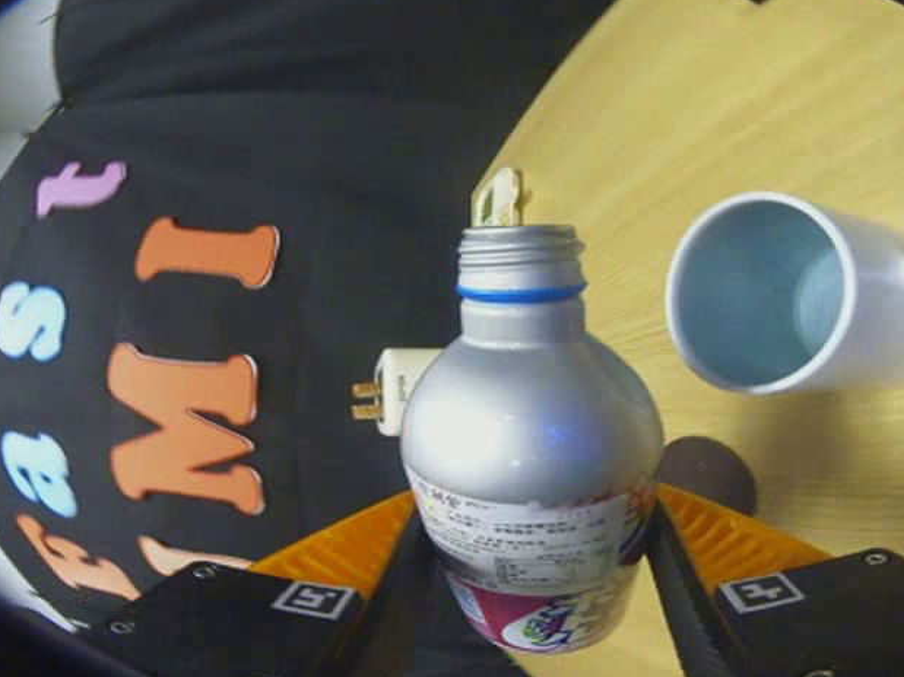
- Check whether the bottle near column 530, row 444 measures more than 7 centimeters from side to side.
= no
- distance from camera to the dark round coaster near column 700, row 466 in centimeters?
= 21.1
